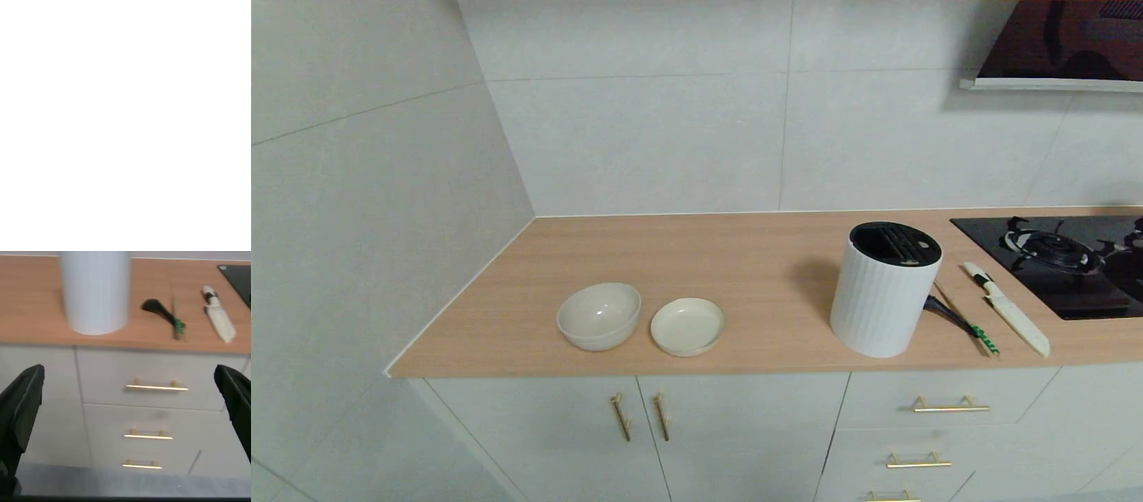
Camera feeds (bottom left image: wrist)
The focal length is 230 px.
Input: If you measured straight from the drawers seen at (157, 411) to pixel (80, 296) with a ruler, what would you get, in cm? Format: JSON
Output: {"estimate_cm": 36.3}
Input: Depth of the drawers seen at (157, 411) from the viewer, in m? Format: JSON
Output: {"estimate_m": 0.617}
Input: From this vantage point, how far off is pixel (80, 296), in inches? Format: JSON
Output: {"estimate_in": 15.6}
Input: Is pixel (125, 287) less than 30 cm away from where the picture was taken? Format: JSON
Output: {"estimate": false}
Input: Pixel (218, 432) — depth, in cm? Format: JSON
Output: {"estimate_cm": 67.4}
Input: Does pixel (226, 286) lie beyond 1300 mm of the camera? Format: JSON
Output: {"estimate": false}
